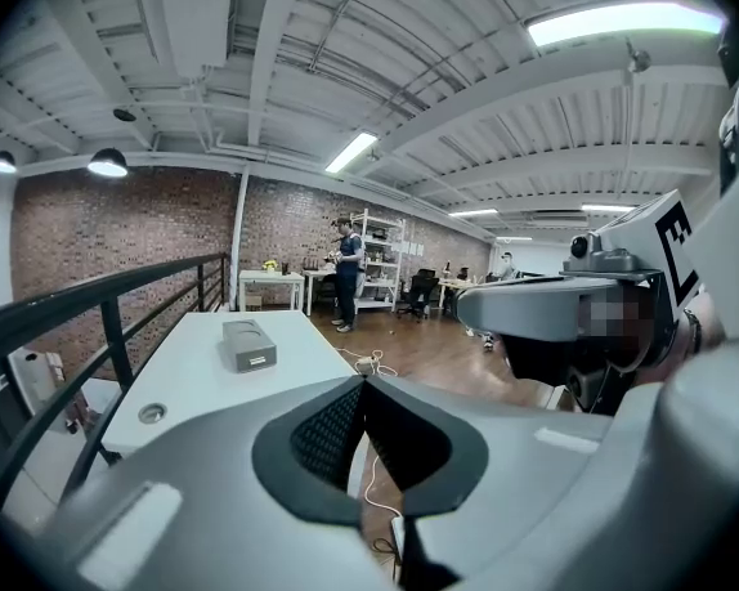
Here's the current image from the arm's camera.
the box at x=250, y=344 or the point at x=516, y=189 nearer camera = the box at x=250, y=344
measured depth of the point at x=202, y=229 = 223 centimeters
the point at x=375, y=153 depth from viewpoint = 203 centimeters
depth margin the point at x=377, y=368 over the point at x=242, y=331 = 127 centimeters
the box at x=250, y=344 to the point at x=377, y=368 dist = 149 centimeters
the point at x=462, y=335 camera range = 282 centimeters
the point at x=398, y=331 z-depth = 277 centimeters
